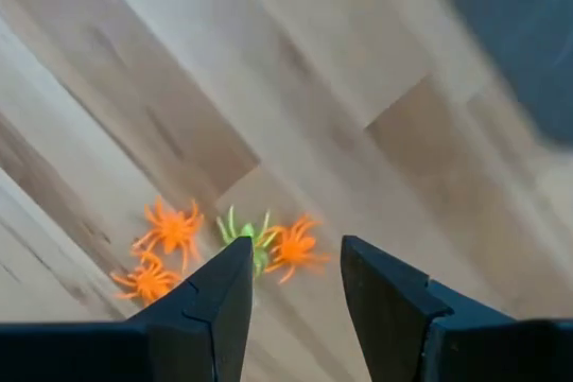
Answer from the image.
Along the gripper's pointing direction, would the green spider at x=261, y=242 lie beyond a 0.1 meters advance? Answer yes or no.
No.
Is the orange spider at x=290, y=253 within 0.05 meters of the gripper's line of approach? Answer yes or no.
Yes.
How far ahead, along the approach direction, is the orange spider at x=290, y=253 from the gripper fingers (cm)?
About 4.5 centimeters.
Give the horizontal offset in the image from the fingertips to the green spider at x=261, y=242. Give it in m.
Left: 0.014 meters.
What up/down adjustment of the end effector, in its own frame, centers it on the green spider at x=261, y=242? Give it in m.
Down: 0.023 meters.
